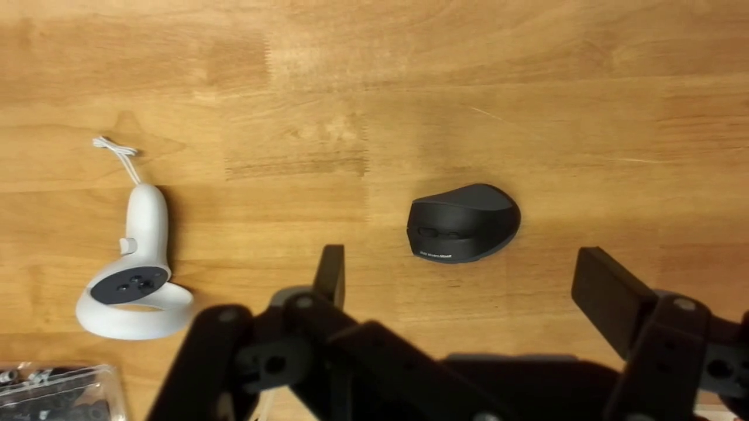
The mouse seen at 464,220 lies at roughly 37.6 centimetres from the camera.
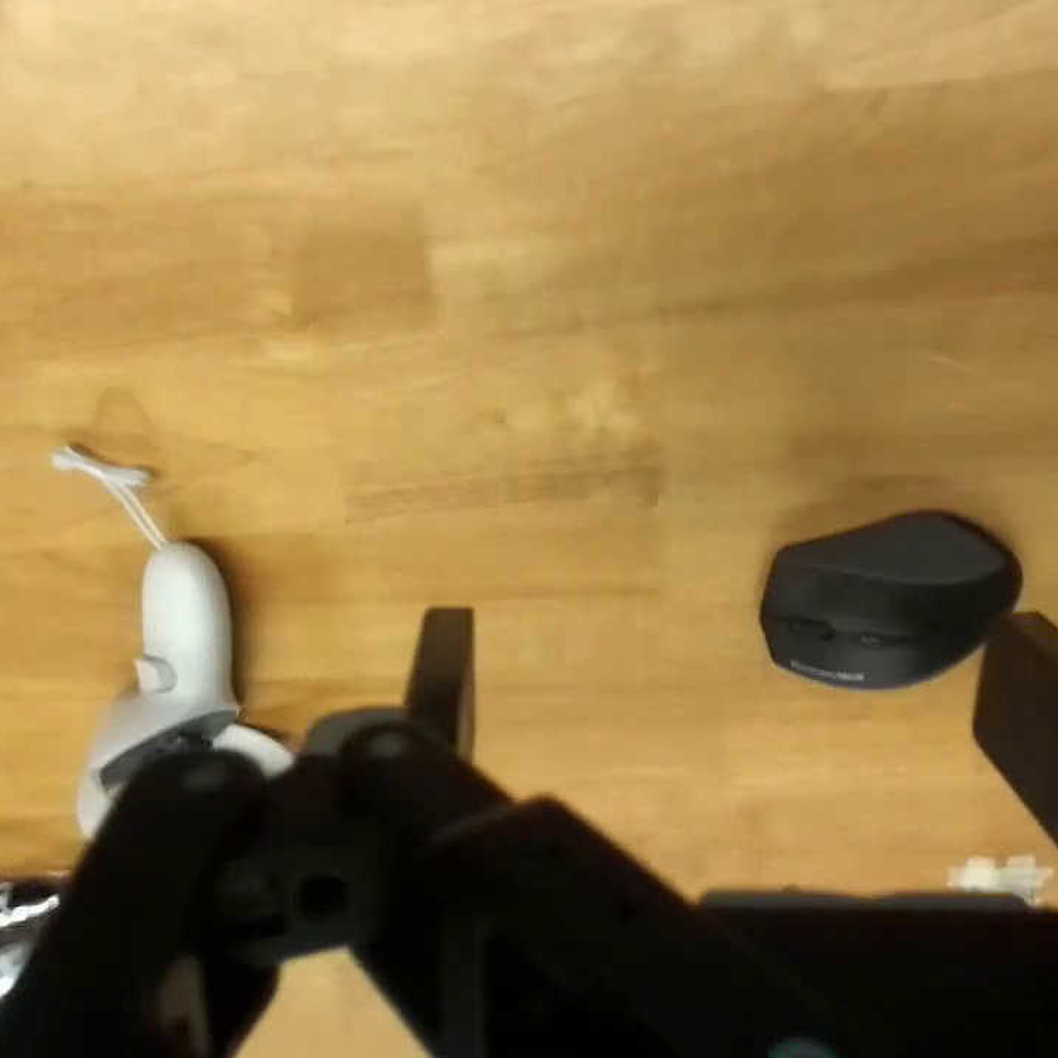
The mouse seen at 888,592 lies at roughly 42.0 centimetres from the camera.
